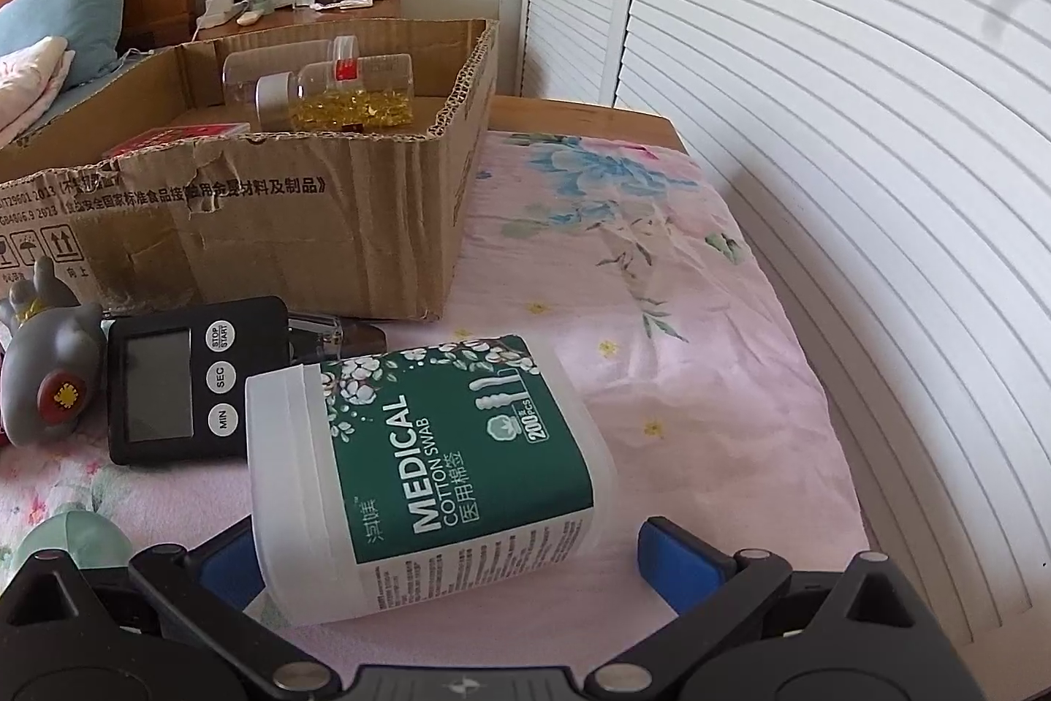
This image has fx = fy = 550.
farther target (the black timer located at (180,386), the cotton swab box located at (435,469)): the black timer
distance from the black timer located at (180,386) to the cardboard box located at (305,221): 6.9 cm
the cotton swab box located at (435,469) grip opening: 8.1 cm
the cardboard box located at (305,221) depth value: 16.8 cm
